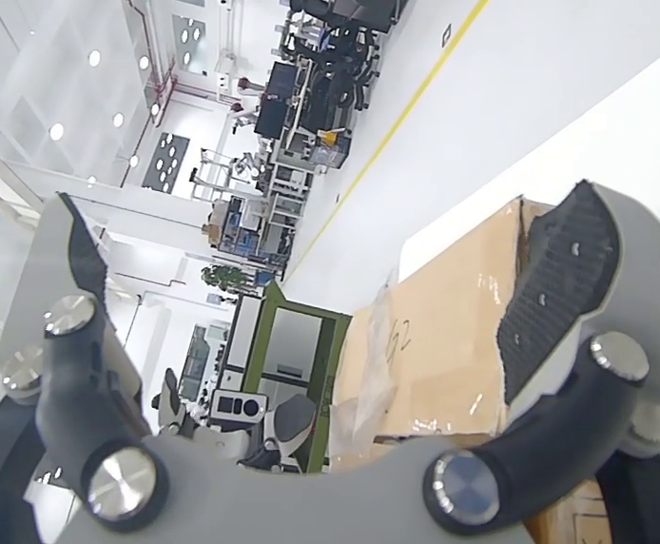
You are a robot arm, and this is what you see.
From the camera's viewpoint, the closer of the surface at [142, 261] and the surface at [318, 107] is the surface at [318, 107].
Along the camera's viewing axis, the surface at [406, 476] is 0.06 meters out.
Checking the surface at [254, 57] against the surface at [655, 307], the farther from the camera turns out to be the surface at [254, 57].
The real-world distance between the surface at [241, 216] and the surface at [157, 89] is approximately 2.40 meters.
